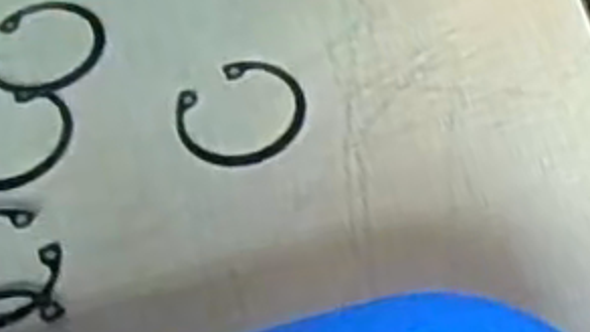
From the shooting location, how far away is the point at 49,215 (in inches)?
13.35

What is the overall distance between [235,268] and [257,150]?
3.8 cm

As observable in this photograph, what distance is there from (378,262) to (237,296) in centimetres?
3.7

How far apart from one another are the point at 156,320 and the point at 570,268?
10.6 centimetres

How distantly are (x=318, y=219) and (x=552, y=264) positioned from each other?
0.063 m

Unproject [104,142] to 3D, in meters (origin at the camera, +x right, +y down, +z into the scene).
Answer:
(-0.053, -0.006, 0.355)

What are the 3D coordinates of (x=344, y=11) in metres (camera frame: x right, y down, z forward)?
(0.015, -0.046, 0.365)

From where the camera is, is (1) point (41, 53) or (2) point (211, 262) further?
(1) point (41, 53)

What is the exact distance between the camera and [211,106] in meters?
0.355

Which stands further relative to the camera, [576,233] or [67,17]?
[67,17]

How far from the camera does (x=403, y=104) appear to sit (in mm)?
348

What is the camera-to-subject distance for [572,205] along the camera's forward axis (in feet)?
1.046

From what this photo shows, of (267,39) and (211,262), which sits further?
(267,39)

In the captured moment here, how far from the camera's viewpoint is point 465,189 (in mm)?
328

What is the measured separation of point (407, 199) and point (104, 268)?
0.081 m

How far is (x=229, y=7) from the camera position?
36.8cm

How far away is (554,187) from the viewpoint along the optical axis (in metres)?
0.323

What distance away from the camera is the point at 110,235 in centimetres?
33.7

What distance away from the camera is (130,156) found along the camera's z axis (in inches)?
13.80

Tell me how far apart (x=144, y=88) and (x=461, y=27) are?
93mm

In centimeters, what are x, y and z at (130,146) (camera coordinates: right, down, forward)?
(-4.5, -0.5, 35.3)
